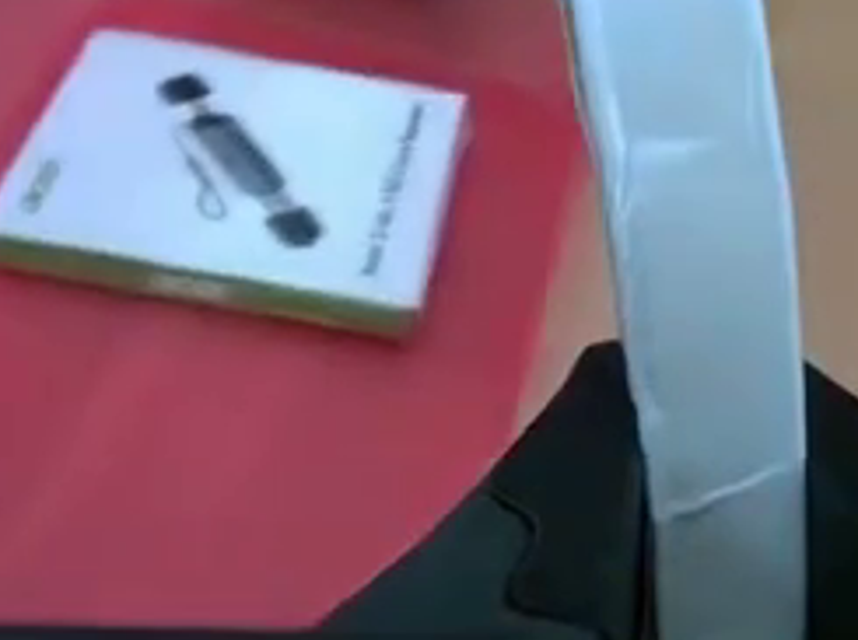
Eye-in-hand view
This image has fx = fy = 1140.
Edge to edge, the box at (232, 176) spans 120 mm.
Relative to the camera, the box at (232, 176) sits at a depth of 320 mm.
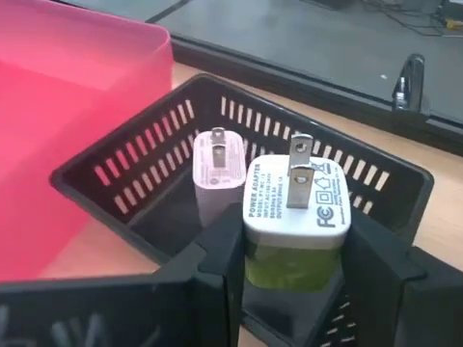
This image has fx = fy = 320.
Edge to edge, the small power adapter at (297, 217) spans 31 mm.
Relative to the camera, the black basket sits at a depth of 176 mm.
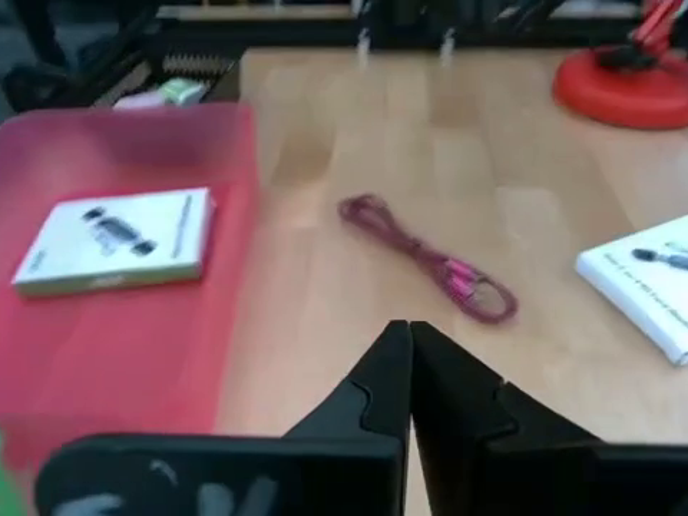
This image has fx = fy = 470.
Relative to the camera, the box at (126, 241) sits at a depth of 319 mm.
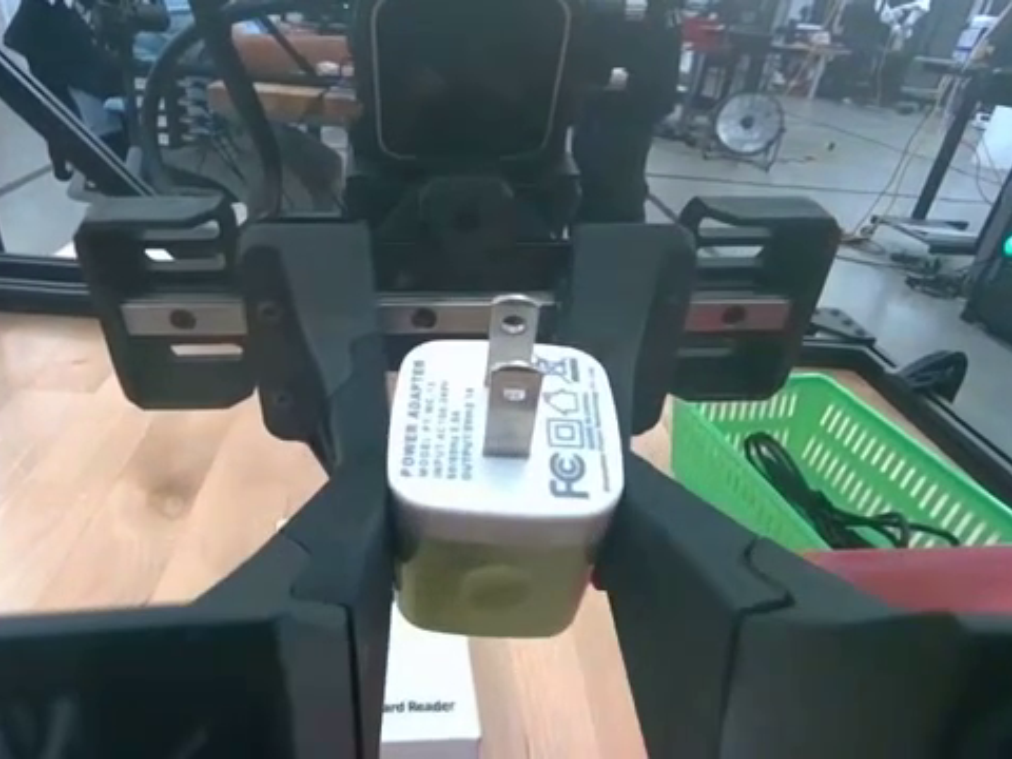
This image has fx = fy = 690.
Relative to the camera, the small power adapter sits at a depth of 91 mm.
